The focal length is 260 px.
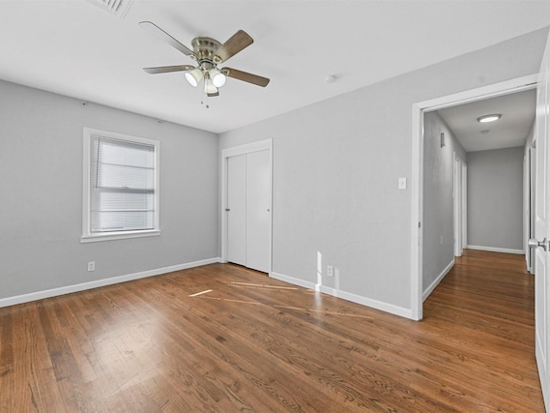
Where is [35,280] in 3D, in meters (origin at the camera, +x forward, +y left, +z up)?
(3.13, 2.79, -0.87)

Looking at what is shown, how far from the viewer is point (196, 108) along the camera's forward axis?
145 inches

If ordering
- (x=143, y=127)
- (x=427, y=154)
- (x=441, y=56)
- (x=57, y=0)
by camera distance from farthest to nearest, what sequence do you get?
(x=143, y=127), (x=427, y=154), (x=441, y=56), (x=57, y=0)

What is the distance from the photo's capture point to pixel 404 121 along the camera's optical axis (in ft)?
8.53

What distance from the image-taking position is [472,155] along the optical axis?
640 centimetres

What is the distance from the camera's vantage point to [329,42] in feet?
6.96

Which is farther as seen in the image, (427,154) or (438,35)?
(427,154)

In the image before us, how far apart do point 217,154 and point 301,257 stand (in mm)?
2631

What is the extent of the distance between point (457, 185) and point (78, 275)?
22.3 ft

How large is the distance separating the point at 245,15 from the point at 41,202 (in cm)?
314

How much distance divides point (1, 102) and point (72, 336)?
2625 mm

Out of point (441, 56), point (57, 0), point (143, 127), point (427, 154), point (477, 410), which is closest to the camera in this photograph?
point (477, 410)

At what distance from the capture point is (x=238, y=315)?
266 cm

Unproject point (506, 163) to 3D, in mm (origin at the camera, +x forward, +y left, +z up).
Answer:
(5897, -5386, 985)

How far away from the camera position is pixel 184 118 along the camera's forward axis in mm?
4141

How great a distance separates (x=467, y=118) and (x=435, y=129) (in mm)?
833

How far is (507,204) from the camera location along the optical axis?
19.3ft

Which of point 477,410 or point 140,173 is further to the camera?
point 140,173

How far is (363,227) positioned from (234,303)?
171 centimetres

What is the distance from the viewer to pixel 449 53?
2.23 metres

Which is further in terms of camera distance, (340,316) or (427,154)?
(427,154)

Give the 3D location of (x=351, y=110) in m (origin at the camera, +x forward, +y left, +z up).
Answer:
(3.03, -0.90, 1.12)

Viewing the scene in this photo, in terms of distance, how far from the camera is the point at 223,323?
249cm
